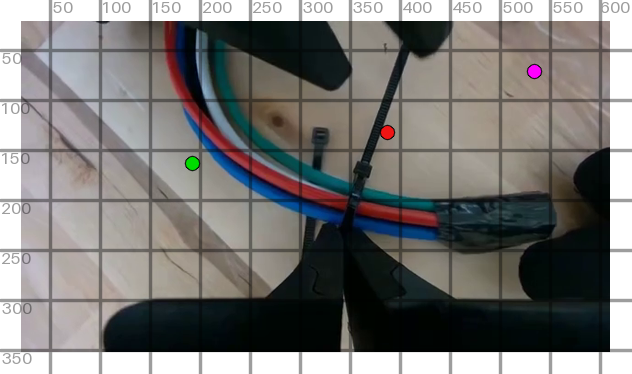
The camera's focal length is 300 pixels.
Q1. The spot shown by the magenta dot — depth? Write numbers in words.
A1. Twelve centimetres

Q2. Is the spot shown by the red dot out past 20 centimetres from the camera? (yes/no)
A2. No

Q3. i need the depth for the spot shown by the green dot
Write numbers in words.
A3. Twelve centimetres

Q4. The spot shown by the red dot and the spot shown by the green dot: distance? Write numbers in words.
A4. Eight centimetres

